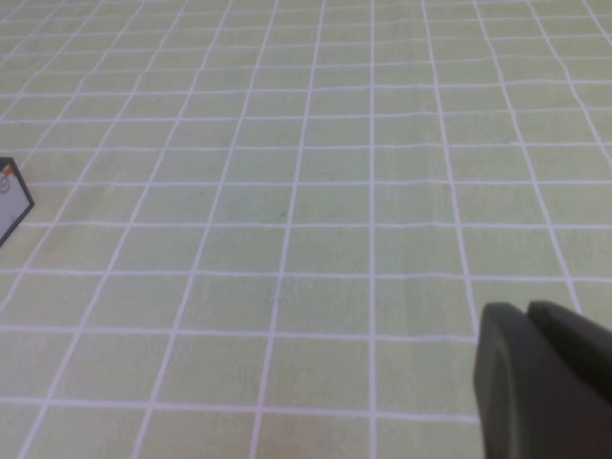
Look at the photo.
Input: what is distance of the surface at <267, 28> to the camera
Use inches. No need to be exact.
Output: 23 in
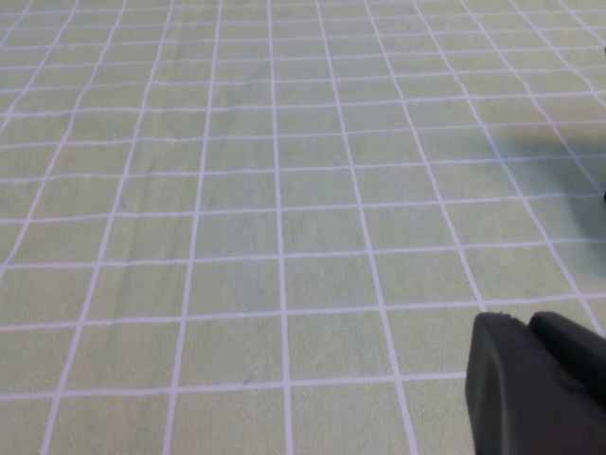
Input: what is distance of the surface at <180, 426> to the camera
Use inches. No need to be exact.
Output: 9 in
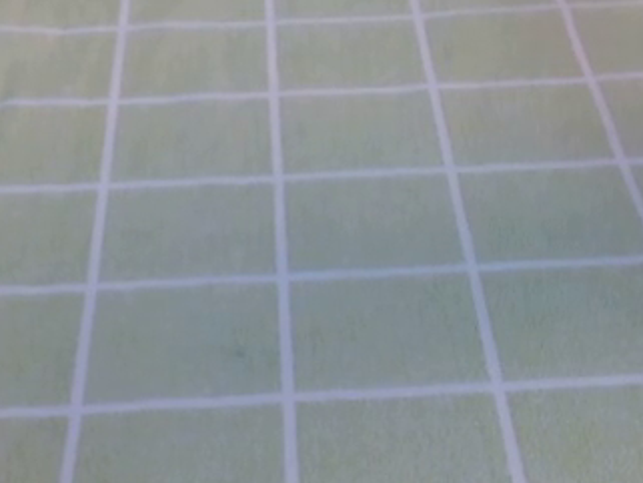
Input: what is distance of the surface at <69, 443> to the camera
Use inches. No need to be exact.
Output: 11 in
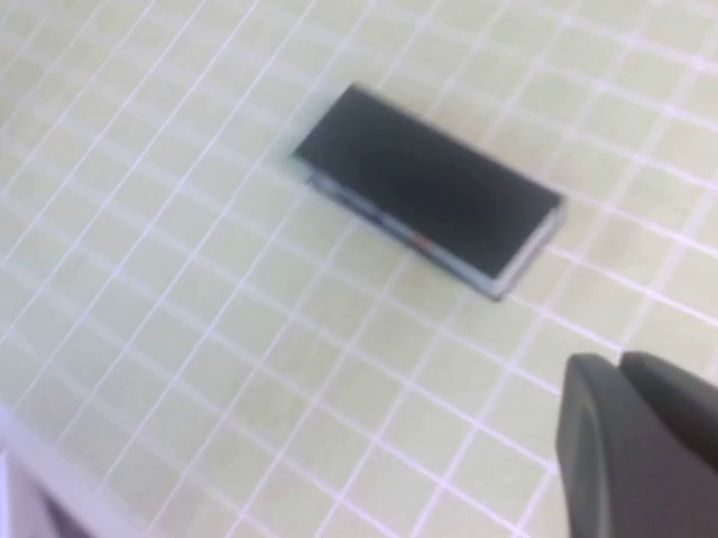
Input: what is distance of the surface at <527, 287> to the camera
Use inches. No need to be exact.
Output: 17 in
